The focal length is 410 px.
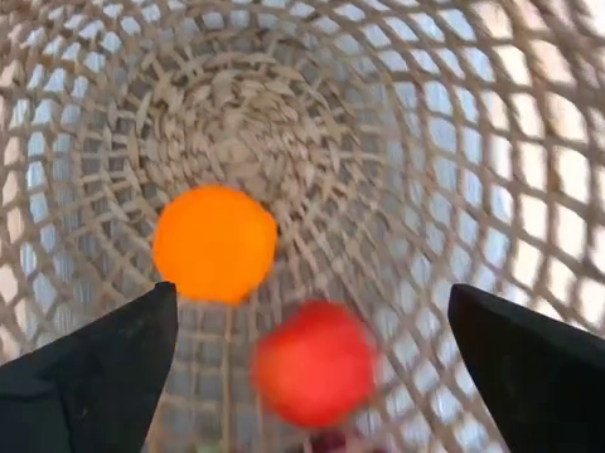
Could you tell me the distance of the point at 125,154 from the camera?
0.283m

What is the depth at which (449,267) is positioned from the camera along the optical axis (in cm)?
28.1

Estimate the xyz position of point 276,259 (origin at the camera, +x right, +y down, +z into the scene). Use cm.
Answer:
(-1.9, 2.4, 29.2)

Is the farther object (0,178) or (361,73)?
(361,73)

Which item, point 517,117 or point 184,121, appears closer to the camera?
point 517,117

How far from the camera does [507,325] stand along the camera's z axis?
0.085m

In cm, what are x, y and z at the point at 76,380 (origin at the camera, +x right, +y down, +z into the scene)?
(-3.4, 2.3, 5.9)

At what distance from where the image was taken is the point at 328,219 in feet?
0.982

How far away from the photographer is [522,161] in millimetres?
234

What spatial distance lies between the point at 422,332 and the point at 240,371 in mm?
129

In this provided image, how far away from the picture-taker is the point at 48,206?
0.269 metres

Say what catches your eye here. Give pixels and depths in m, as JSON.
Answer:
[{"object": "red apple", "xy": [314, 365], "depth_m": 0.206}]

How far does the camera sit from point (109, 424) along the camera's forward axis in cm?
6.8

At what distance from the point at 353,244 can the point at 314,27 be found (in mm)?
159

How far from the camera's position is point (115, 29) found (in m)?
0.268

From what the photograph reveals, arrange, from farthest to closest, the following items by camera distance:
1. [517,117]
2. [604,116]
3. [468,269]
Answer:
[468,269]
[517,117]
[604,116]

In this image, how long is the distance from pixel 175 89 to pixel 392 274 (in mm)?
205

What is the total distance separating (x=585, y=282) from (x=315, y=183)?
0.557 ft
